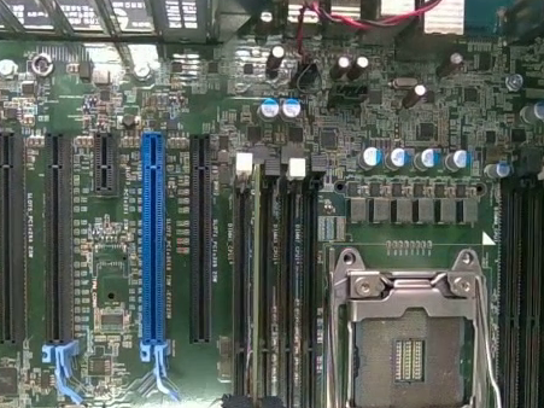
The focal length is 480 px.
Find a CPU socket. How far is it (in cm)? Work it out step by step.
Location: (410, 378)
Edge pixels: (326, 357), (491, 358)
Size in pixels = √((491 - 326)² + (358 - 357)²) = 165 px
Actual size ≈ 7.8 cm
Distance = focal length × actual size / size in pixels = 480 × 7.8 / 165 = 22.7 cm
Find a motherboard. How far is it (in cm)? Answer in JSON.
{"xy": [145, 239], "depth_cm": 20.4}
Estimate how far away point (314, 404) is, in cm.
21.6
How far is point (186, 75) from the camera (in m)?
0.210
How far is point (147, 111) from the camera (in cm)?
20.9
